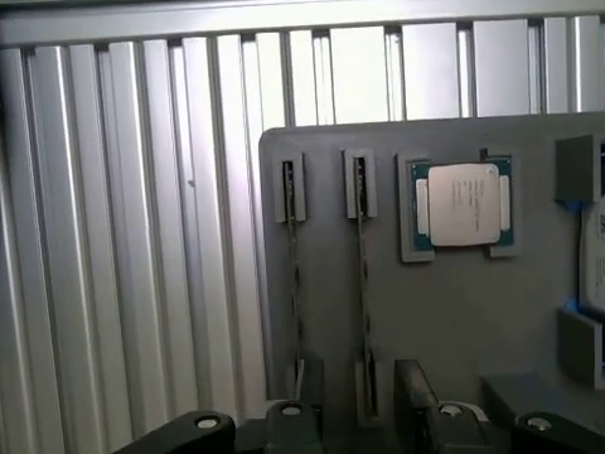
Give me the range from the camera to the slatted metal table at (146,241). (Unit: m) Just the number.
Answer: 0.282
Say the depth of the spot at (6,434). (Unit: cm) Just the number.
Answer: 29.2
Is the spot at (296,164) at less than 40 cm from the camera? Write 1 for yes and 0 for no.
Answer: 1
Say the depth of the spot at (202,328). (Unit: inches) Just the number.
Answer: 11.3
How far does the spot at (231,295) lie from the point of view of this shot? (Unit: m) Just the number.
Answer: 0.283
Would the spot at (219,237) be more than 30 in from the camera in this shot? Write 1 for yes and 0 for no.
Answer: 0
